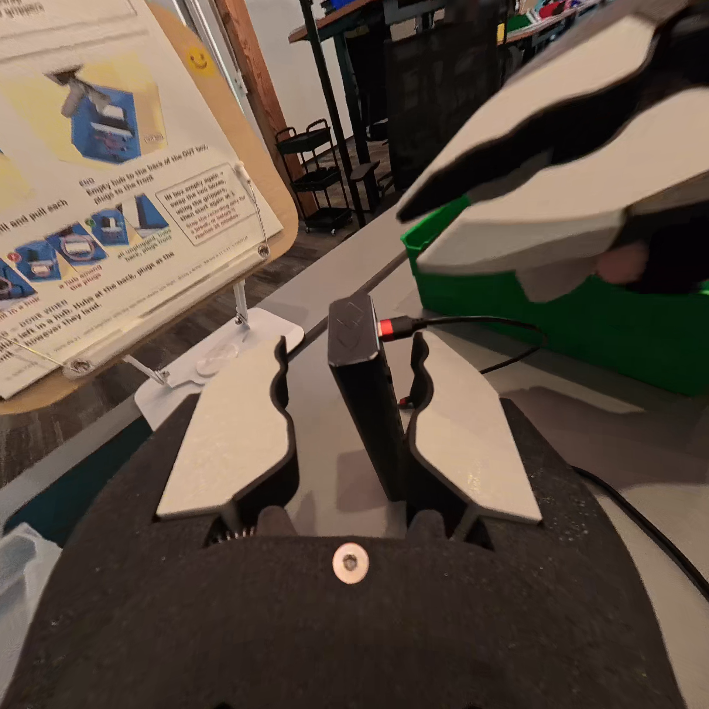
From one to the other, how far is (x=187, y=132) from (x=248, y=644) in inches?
14.94

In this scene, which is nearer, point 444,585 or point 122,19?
point 444,585

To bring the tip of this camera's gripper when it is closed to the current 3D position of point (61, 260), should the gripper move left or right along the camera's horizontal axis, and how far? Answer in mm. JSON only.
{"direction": "left", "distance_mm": 237}

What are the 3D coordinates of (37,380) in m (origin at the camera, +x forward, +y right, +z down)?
(0.238, -0.253, 0.021)

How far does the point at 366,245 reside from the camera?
0.588 meters

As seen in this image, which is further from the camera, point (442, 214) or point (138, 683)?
point (442, 214)

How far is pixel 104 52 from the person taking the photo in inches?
9.66

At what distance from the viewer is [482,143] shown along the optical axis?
0.341 feet

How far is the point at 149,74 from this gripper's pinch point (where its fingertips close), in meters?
0.322

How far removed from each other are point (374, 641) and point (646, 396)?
0.316 meters

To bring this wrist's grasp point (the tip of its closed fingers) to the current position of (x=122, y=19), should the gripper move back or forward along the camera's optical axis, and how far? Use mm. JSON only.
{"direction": "forward", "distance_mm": 106}

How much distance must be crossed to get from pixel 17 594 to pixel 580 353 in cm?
47.3

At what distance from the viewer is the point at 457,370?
0.336 ft

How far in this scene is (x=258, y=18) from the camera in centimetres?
377.9

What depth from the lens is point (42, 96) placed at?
0.228 metres

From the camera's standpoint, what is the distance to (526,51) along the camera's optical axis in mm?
3294

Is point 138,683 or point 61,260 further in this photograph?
point 61,260

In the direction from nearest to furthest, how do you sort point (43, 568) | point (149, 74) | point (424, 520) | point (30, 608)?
point (424, 520)
point (30, 608)
point (43, 568)
point (149, 74)

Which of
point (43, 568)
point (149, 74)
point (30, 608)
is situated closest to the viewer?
point (30, 608)

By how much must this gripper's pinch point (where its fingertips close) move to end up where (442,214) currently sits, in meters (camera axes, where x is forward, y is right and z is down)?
(0.231, 0.112, -0.168)

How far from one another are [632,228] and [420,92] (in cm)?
164.2

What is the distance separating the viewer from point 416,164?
143.6cm

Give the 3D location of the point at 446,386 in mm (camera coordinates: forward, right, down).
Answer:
(95, 29, 10)

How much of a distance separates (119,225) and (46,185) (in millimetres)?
49

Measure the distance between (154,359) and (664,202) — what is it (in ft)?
7.471

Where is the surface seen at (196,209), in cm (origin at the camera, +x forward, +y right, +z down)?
(29.3, -15.5, -14.2)

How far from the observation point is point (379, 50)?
7.451ft
